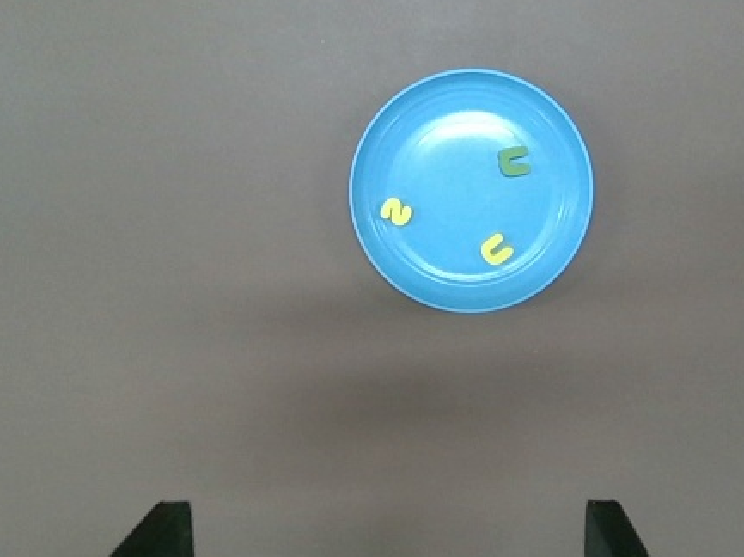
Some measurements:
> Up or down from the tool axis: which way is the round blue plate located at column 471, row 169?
Up.
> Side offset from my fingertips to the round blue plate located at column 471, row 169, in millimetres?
Right by 41 mm.
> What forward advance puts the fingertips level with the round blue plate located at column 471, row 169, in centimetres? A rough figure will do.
Approx. 40 cm.
